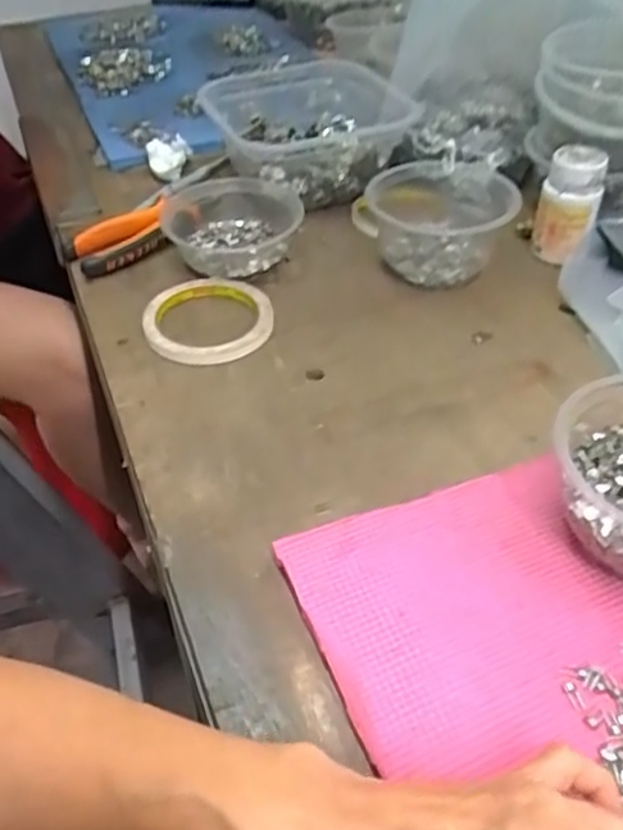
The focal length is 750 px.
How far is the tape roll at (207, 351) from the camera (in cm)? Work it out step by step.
Opposite edges: (141, 321), (274, 321)
True span: about 10.1 cm
Span in pixels = 274 - 141 = 133 px
Depth = focal length * true span / span in pixels = 750 * 10.1 / 133 = 57.0 cm
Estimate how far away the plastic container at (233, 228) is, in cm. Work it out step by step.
Opposite edges: (161, 220), (303, 220)
True span: about 12.0 cm
Span in pixels = 303 - 161 = 142 px
Depth = focal length * true span / span in pixels = 750 * 12.0 / 142 = 63.4 cm
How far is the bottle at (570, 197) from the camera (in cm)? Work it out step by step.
Opposite edges: (584, 145), (554, 264)
True span: about 9.7 cm
Span in pixels = sqrt((584 - 554)^2 + (264 - 145)^2) = 123 px
Depth = focal length * true span / span in pixels = 750 * 9.7 / 123 = 59.1 cm
